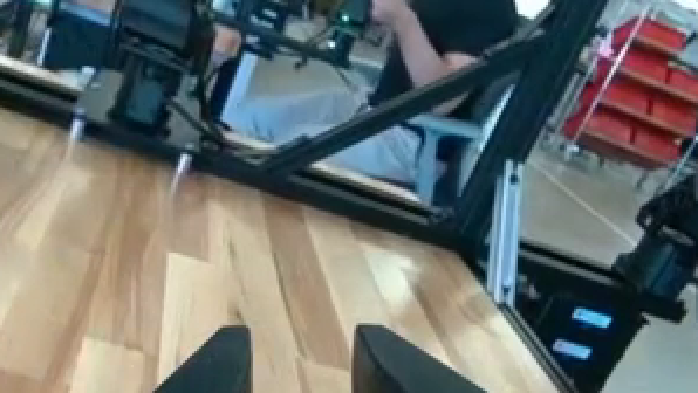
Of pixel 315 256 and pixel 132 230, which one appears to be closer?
pixel 132 230

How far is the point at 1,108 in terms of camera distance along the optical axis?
0.692 metres

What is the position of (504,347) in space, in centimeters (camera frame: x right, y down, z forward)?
(12.6, 12.5, 64.2)

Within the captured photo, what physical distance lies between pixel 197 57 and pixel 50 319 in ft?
1.173

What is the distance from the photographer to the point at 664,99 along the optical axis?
463.5cm

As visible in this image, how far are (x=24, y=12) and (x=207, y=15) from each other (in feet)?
4.324

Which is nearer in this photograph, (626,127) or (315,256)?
(315,256)

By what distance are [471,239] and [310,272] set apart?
0.831 feet

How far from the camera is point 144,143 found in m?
0.718

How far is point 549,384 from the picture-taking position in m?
0.607

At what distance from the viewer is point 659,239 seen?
865 mm

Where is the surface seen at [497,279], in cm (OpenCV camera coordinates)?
(14.0, 8.0, 75.1)

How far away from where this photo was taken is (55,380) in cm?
36.3

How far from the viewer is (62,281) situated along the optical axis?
0.451 metres

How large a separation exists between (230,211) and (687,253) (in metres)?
0.493

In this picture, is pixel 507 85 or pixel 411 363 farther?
pixel 507 85

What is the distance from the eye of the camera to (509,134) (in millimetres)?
783
